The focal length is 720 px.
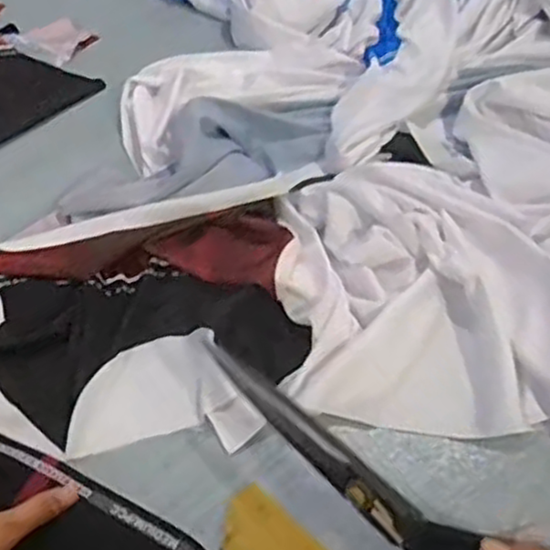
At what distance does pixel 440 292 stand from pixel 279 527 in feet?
0.765

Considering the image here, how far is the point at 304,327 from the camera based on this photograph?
563 mm

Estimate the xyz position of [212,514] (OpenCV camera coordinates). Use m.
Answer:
(-0.043, 0.160, 0.482)

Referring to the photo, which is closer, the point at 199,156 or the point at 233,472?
the point at 233,472

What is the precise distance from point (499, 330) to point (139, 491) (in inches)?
11.59

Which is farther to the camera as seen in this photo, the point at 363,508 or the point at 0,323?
the point at 0,323

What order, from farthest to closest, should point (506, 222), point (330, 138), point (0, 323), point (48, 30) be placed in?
point (48, 30)
point (330, 138)
point (506, 222)
point (0, 323)

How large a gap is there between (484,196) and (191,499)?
0.366m

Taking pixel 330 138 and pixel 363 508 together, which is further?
pixel 330 138

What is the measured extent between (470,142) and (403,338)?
0.238 m

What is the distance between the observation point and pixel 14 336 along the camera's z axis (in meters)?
0.553

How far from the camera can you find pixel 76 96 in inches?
30.23

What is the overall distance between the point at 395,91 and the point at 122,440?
454mm

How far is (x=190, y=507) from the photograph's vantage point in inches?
19.13

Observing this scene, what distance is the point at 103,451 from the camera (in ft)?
1.670

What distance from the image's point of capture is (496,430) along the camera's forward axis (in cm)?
52.9

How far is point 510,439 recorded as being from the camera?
0.523 m

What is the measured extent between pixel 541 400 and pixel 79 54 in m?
0.630

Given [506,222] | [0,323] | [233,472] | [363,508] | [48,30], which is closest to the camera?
[363,508]

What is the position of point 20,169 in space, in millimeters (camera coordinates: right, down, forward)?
(-254, -106, 690)

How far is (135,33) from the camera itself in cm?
86.8

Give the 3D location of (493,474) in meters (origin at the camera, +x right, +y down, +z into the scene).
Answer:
(0.145, 0.134, 0.507)

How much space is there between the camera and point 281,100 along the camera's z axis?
75.3 centimetres
